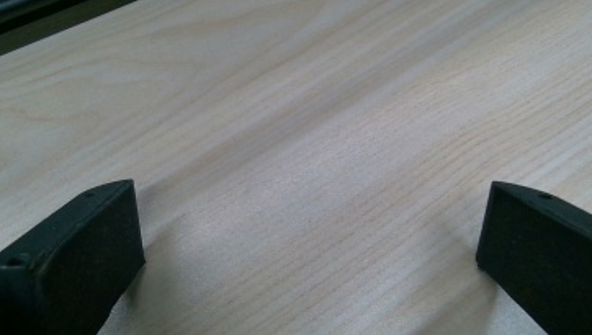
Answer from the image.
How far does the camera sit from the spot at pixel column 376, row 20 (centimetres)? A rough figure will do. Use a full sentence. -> Seen from the camera, the spot at pixel column 376, row 20 lies at a depth of 21 centimeters.
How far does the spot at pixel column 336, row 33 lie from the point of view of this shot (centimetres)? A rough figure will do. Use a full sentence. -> The spot at pixel column 336, row 33 lies at roughly 20 centimeters from the camera.
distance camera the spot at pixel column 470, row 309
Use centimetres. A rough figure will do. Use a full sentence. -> The spot at pixel column 470, row 309 appears at a camera distance of 13 centimeters.
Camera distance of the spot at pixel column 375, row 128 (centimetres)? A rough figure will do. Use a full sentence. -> The image puts the spot at pixel column 375, row 128 at a depth of 17 centimeters.
